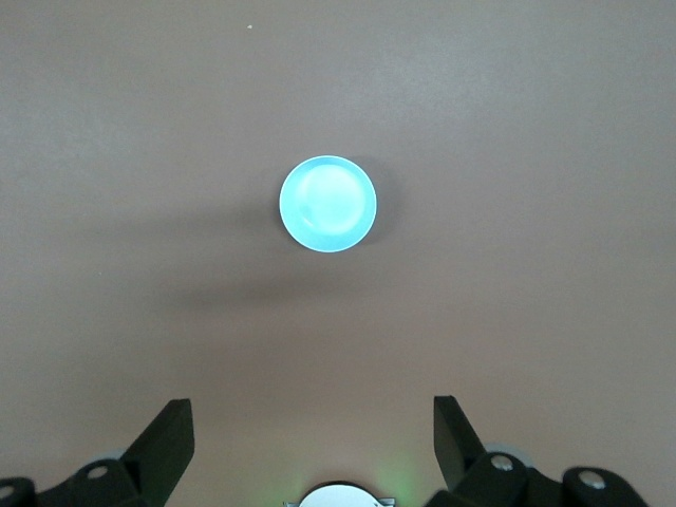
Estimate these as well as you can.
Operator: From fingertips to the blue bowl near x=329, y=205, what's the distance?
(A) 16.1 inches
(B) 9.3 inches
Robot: A
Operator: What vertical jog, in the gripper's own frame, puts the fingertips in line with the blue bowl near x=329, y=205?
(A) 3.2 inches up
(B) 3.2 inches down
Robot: A
